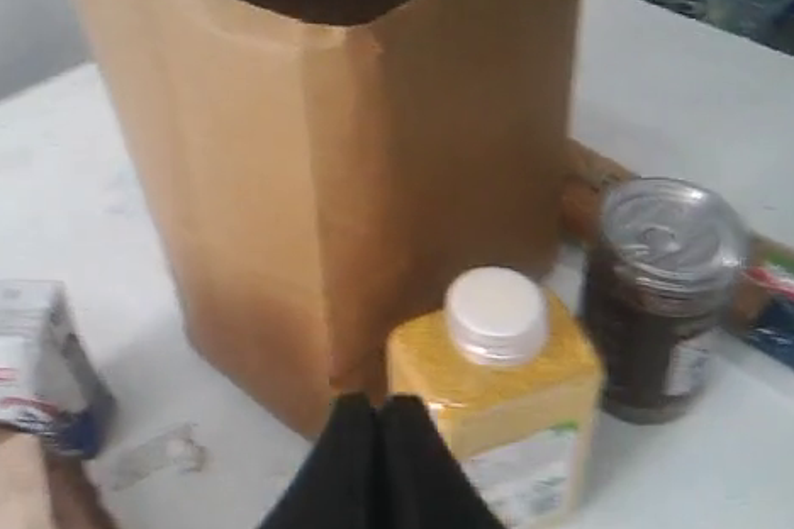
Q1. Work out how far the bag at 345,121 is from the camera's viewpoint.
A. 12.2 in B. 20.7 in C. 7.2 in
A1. A

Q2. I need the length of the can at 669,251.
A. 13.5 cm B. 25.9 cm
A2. A

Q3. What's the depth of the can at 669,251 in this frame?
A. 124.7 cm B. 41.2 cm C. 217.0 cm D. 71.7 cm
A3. B

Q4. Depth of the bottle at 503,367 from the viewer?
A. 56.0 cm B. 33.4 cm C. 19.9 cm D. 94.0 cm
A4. B

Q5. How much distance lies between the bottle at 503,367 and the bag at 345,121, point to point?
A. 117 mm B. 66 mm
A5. A

